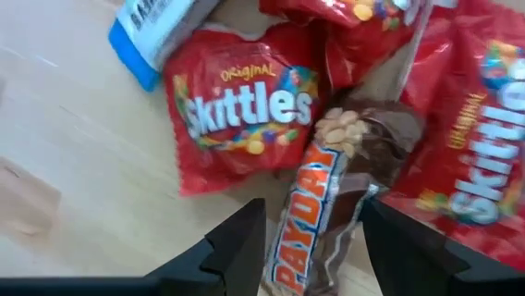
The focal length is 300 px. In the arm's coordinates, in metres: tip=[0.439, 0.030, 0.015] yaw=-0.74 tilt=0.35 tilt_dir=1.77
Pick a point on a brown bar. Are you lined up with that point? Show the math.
Brown bar: pixel (319, 216)
Spot straight below the gripper: (323, 215)
Offset right in the image ≈ -0.001 m
Offset up in the image ≈ 0.002 m
Image right, in the arm's axes = (cos(yaw), sin(yaw)) = (cos(-0.74), sin(-0.74)) = (0.738, -0.674)
Image up, in the arm's axes = (-sin(yaw), cos(yaw)) = (0.674, 0.738)
Move = offset right · image right + offset up · image up = -0.001 · (0.738, -0.674) + 0.002 · (0.674, 0.738) = (0.001, 0.002) m
Goal = tip + move = (0.439, 0.030) + (0.001, 0.002) = (0.440, 0.032) m
Distance to move = √(0.001² + 0.002²) = 0.002 m
Lined up (within 0.02 m)? 0.002 < 0.02, so yes
